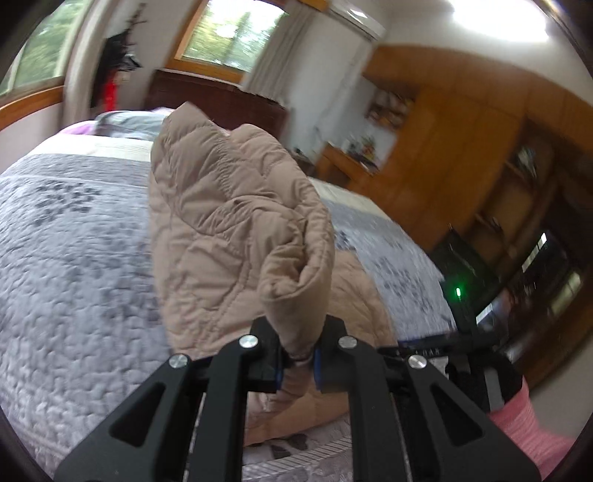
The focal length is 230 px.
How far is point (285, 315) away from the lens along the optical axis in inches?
2.87

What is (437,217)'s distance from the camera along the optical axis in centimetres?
157.6

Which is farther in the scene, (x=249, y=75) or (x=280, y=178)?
(x=249, y=75)

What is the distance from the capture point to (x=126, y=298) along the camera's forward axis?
0.22 m

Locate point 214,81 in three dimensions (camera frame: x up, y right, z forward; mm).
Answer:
(1880, -947, 2002)

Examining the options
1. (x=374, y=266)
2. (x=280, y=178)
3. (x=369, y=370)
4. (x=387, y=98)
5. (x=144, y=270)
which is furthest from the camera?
(x=387, y=98)

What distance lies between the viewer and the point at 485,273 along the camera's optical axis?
0.93 meters

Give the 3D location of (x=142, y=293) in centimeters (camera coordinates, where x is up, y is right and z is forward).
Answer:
(-6.2, -19.5, 23.5)

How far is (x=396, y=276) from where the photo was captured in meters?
0.55

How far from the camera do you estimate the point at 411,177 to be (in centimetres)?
180.9

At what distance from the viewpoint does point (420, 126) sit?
1.71 m

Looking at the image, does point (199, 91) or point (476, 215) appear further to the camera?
point (199, 91)

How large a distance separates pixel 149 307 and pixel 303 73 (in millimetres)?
3106

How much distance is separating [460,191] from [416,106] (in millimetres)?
1012

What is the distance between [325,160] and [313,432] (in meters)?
3.19

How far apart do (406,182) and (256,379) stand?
215.9 centimetres

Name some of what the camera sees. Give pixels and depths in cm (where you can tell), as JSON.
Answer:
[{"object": "pink sleeve", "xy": [526, 426]}, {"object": "jacket", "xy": [229, 237]}, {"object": "dark headboard", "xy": [214, 100], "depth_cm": 214.8}]

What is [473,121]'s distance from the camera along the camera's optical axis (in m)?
1.22
